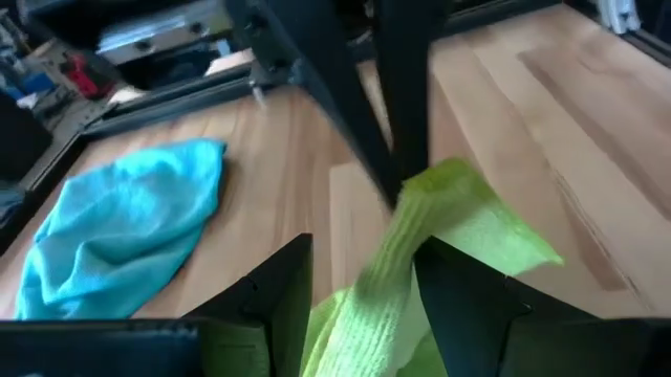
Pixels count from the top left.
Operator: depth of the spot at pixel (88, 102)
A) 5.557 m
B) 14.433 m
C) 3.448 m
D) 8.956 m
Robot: C) 3.448 m
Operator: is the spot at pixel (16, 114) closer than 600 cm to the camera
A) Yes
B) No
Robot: A) Yes
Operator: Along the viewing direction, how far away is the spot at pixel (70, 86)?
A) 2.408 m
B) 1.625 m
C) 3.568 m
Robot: C) 3.568 m
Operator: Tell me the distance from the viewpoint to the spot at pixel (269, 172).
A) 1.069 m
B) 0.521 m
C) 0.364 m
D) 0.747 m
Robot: C) 0.364 m
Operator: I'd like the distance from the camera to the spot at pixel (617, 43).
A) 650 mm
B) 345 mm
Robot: B) 345 mm
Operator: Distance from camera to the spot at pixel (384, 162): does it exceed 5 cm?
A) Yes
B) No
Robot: A) Yes
